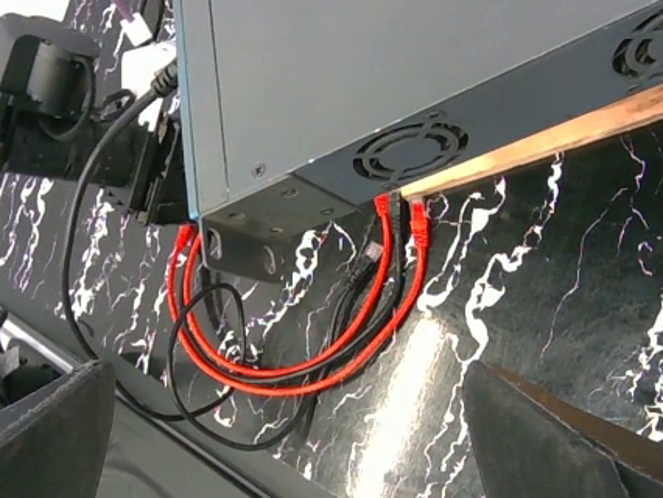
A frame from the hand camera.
The scene depth at the surface at x=319, y=424 is 20 in.
The scene depth at the surface at x=190, y=413 is 23 in.
The scene depth at the surface at x=540, y=274 is 18 in.
The scene depth at the surface at x=0, y=94 is 17 in.
The scene depth at the surface at x=629, y=346 is 16 in.
The scene depth at the surface at x=17, y=81 is 17 in.
The surface at x=24, y=452 has a depth from the camera of 4 in.
